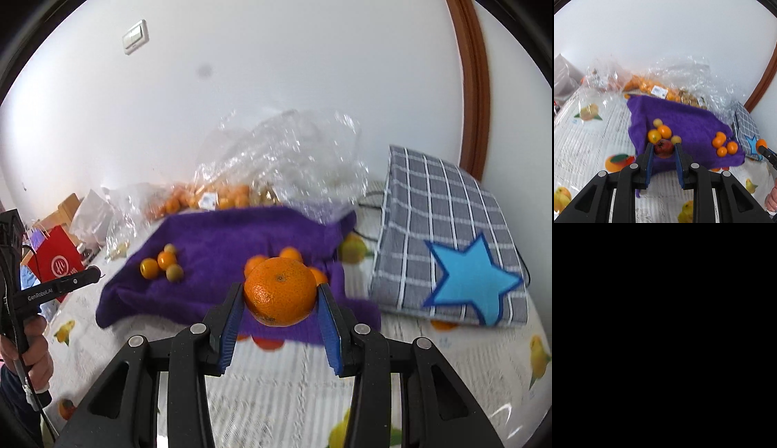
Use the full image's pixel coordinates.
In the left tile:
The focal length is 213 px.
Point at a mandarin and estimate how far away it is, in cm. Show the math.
Pixel: (281, 292)
Opposite edges: (243, 290), (316, 293)
Apparent size = sqrt((316 - 243)**2 + (293 - 290)**2) = 73 px
True size ~ 3.8 cm
Depth = focal length * true size / apparent size = 213 * 3.8 / 73 = 11.1 cm
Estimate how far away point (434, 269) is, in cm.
20.7
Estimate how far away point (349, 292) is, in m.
0.239
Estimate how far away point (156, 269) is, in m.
0.296
